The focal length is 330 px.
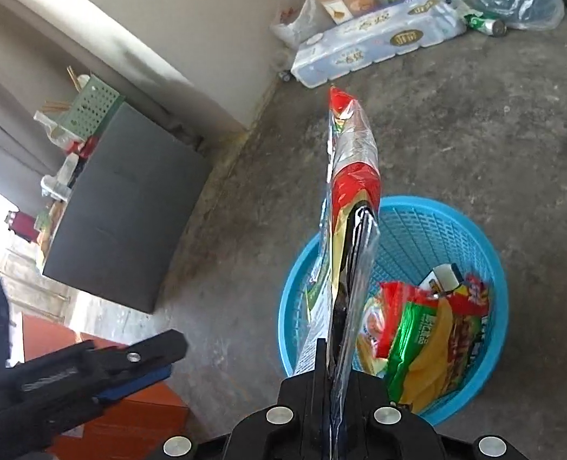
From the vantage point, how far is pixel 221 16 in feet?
3.073

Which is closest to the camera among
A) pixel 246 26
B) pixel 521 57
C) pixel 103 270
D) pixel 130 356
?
pixel 130 356

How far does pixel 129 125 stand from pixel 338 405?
100.6cm

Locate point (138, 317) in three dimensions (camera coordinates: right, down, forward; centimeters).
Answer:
(-51.1, 28.6, 105.2)

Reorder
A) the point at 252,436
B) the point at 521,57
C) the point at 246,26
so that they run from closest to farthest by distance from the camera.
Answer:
the point at 252,436 < the point at 521,57 < the point at 246,26

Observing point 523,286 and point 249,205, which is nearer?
point 523,286

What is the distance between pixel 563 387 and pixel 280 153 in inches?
33.52

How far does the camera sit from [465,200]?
52.8 cm

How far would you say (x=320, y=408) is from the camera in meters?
0.078

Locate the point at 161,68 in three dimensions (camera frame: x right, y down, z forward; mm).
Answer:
(-392, -504, 901)

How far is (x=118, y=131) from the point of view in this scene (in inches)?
34.13

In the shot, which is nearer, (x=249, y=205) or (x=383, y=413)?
(x=383, y=413)

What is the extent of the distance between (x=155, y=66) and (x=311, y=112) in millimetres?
515

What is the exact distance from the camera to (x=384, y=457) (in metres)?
0.062

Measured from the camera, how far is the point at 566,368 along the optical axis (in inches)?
12.23

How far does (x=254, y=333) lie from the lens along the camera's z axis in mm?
700

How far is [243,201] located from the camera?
928 mm

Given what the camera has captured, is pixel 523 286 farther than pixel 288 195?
No

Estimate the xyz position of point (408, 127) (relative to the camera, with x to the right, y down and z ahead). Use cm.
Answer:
(27.0, -23.6, 68.2)

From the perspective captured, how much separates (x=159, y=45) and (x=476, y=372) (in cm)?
104.7

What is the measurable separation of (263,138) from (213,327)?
574 millimetres

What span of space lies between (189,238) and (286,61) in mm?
697

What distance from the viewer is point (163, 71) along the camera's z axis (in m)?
0.912
